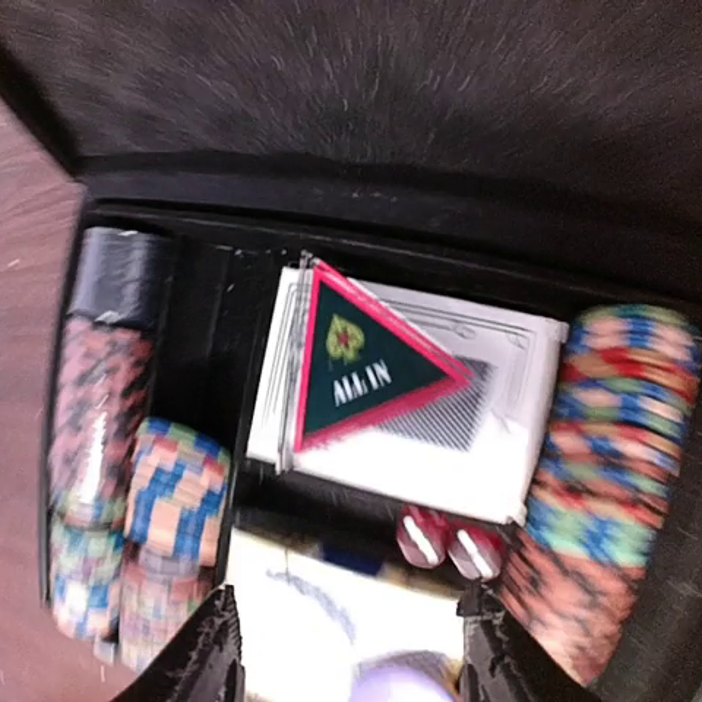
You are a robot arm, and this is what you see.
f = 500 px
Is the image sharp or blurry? Blurry, especially toward the edges
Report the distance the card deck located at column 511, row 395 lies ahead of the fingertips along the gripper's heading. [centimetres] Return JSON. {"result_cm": 6.1}
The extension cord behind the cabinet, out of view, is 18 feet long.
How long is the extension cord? 18 feet
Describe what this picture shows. An open black case on a wooden surface holds colourful poker chips, playing-card boxes, red dice and a triangular "ALL IN" marker, with dark gripper fingers at the bottom edge.
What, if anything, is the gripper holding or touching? It doesn't appear to be holding anything, though it is hard to tell whether its fingers touch the items beneath them.
